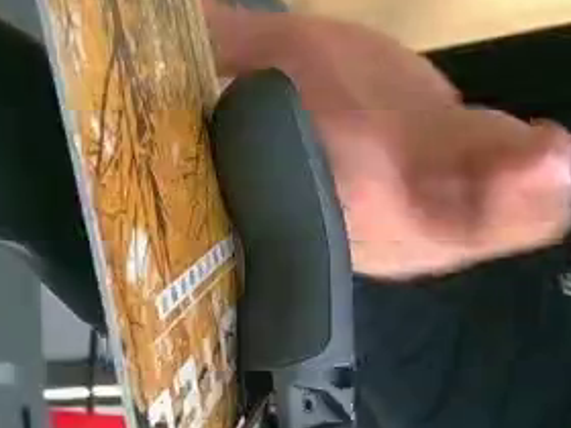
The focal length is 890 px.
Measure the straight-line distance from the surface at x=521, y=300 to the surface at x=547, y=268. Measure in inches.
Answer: About 1.5 in, straight-line.
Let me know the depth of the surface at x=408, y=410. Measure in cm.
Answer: I'd say 76.4 cm.
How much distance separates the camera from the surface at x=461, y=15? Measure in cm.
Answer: That's 54.7 cm.
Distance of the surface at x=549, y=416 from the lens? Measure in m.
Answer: Around 0.751 m.
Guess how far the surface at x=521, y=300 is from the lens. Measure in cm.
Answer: 75.4 cm, roughly.
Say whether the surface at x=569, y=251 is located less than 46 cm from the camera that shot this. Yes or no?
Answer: No.
